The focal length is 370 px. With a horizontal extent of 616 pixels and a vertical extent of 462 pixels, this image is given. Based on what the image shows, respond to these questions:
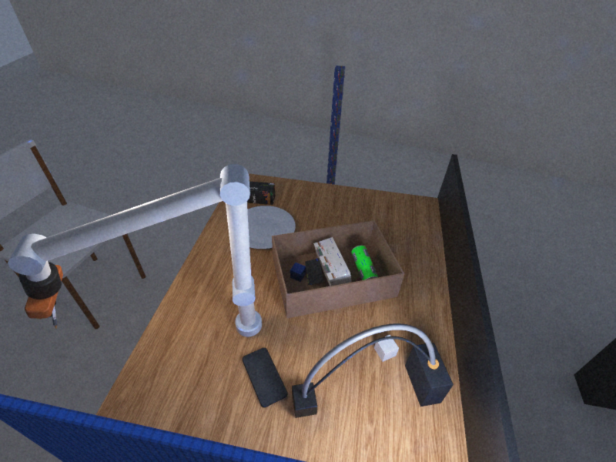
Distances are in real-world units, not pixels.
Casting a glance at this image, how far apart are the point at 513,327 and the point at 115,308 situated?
2.255m

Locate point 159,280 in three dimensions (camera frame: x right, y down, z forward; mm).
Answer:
(-913, 304, 2247)

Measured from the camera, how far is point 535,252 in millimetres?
2494

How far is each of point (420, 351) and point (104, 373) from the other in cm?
160.5

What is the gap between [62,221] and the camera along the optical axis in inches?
76.38

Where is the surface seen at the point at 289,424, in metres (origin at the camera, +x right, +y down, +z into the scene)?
(-0.048, 0.496, 0.939)

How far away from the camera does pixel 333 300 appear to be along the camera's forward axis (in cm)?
116.3

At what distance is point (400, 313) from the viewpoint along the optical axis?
3.913 ft

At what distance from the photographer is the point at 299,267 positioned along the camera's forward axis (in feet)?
4.154

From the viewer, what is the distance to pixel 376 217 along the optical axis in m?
1.534

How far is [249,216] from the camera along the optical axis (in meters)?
1.501

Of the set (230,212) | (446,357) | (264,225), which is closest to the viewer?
(230,212)

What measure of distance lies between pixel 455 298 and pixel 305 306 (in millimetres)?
482

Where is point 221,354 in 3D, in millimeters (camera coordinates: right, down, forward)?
(-254, 362, 1074)

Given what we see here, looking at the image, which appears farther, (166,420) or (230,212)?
(166,420)

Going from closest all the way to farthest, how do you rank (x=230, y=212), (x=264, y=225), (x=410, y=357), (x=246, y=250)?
(x=230, y=212) < (x=246, y=250) < (x=410, y=357) < (x=264, y=225)

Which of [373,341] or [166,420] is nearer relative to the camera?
[373,341]

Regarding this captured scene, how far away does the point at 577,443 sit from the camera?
1636 millimetres

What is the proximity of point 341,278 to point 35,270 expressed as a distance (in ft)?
2.585

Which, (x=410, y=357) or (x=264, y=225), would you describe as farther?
(x=264, y=225)

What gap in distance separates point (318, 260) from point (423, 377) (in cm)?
49.5

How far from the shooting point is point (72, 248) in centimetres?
77.0

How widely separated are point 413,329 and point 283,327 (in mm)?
447
